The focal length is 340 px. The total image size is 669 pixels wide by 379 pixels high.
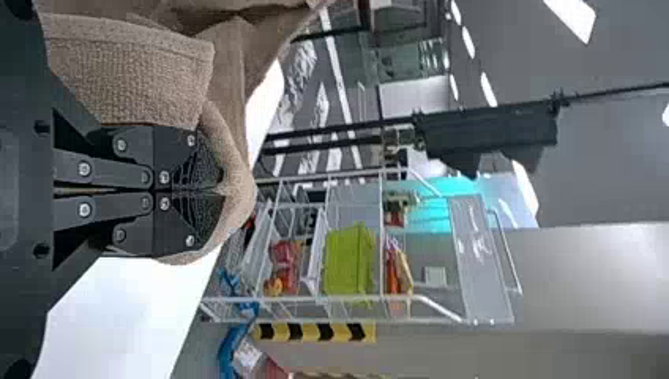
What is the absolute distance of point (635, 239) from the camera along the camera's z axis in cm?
200.1

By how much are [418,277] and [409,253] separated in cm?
18.9

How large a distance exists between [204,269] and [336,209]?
5.237 feet

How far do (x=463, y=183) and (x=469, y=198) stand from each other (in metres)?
0.75

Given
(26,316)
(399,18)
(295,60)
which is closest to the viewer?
(26,316)

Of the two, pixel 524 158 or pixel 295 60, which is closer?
pixel 524 158

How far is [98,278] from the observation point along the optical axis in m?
0.30

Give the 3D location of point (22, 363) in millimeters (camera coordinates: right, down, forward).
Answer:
(-94, 52, 102)

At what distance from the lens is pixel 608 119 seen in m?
3.01

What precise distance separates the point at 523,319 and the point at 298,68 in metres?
3.03

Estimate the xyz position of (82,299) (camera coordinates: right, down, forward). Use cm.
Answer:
(-21.3, 9.2, 28.1)

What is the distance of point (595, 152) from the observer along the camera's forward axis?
321.4cm

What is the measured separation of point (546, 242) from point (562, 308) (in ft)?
1.41

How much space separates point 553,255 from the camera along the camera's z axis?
2.04 metres

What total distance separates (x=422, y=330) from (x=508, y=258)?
0.64 meters

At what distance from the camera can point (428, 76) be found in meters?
11.67

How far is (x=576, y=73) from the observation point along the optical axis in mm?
3803

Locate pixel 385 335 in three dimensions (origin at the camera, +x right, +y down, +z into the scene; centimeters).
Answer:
(26.9, 86.3, 200.0)

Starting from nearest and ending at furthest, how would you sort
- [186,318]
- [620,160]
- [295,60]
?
[186,318], [620,160], [295,60]

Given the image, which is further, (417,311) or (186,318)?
(417,311)

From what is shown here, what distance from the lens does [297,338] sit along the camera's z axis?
208.0cm

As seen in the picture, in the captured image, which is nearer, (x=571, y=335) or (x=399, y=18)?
(x=571, y=335)

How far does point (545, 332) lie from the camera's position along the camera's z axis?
1.77 meters
